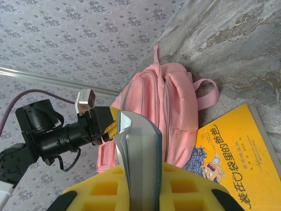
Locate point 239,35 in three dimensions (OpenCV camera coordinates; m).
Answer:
(0.178, -0.126, 0.307)

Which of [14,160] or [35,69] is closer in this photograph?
[14,160]

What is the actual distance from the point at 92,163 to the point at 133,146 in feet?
2.754

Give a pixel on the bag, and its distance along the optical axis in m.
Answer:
(162, 101), 0.347 m

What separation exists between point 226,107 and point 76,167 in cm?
71.8

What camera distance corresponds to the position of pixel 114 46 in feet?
2.285

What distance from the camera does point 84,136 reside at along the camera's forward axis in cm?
35.6

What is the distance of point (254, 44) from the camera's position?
0.915ft

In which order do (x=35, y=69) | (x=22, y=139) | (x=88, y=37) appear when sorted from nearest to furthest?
(x=88, y=37) < (x=22, y=139) < (x=35, y=69)

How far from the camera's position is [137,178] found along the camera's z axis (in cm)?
6.2

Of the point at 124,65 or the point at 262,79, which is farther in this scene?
the point at 124,65

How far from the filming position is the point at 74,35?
64.3 cm

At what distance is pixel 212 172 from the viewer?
0.972 ft

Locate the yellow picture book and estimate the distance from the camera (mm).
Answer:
(237,153), 259 mm

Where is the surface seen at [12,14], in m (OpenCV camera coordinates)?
(-0.421, -0.300, 0.559)

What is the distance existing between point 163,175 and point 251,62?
0.932 ft

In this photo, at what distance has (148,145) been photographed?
0.063 metres

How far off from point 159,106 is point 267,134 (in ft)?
0.636

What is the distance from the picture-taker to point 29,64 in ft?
2.589
